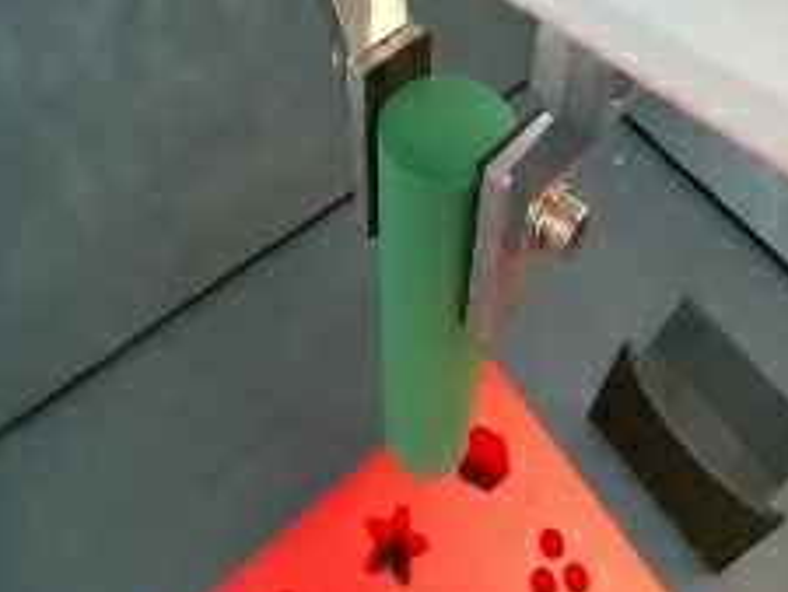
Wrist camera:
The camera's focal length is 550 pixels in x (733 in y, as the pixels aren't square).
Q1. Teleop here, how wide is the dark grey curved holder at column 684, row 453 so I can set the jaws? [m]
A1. 0.148m or so.

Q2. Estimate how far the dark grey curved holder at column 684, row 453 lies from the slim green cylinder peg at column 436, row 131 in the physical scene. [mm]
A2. It comes to 297mm.

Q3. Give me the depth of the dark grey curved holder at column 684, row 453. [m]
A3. The camera is 0.351m from the dark grey curved holder at column 684, row 453.

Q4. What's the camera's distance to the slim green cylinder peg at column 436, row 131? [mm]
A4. Estimated at 125mm.

